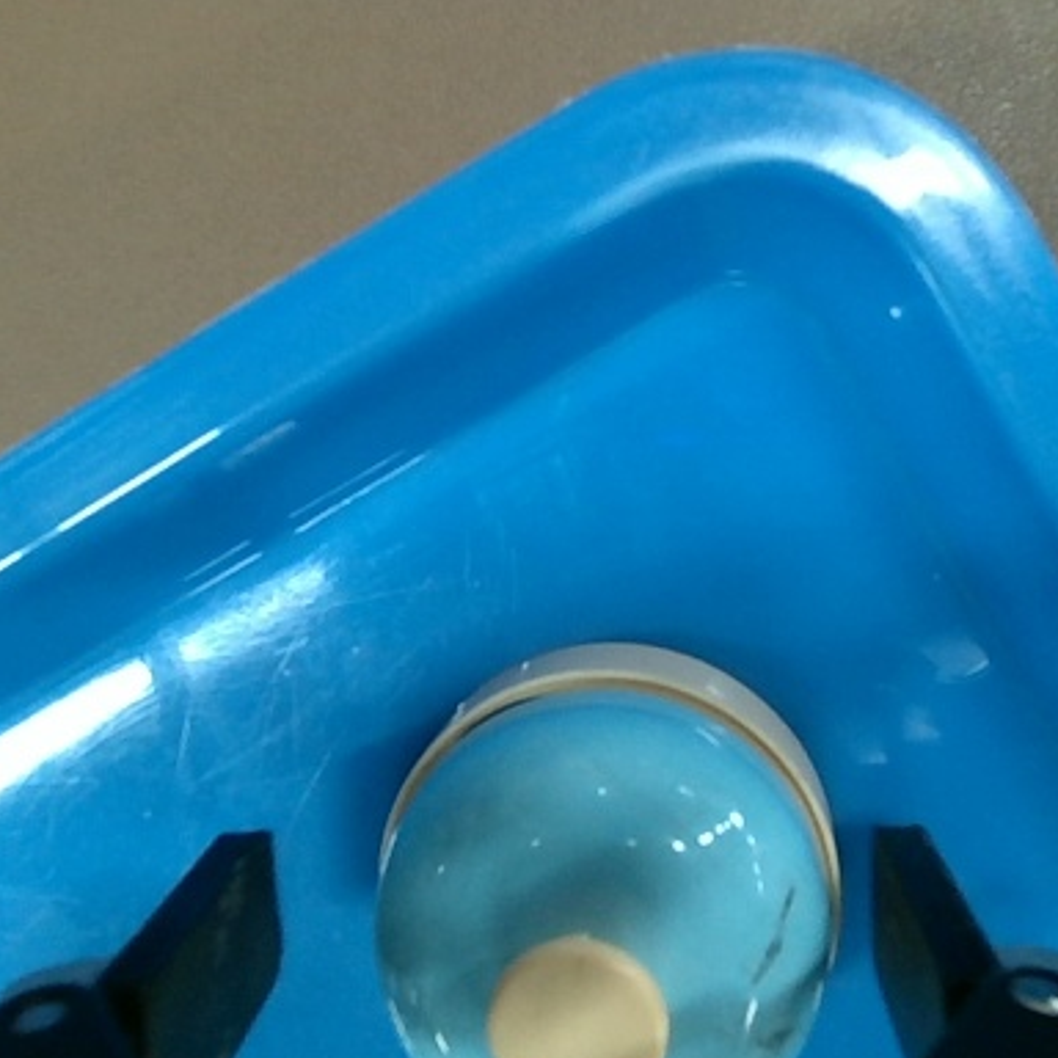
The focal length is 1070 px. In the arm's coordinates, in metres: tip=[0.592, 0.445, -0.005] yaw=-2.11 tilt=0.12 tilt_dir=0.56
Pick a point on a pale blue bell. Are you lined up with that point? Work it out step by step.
Pale blue bell: pixel (610, 874)
Where the gripper would land: (572, 852)
Error right in the image ≈ 0.010 m
Error up in the image ≈ 0.016 m (as if seen from straight overhead; perspective puts the point's pixel below the landing spot)
Image right, in the arm's axes = (cos(yaw), sin(yaw)) = (cos(-2.11), sin(-2.11)) = (-0.513, -0.858)
Image up, in the arm's axes = (-sin(yaw), cos(yaw)) = (0.858, -0.513)
Move = error right × image right + error up × image up = 0.010 × (-0.513, -0.858) + 0.016 × (0.858, -0.513) = (0.009, -0.017) m
New position = tip + move = (0.592, 0.445) + (0.009, -0.017) = (0.601, 0.428) m
Distance to move = √(0.009² + (-0.017)²) = 0.019 m
Lined up (within 0.02 m)? 0.019 < 0.02, so yes
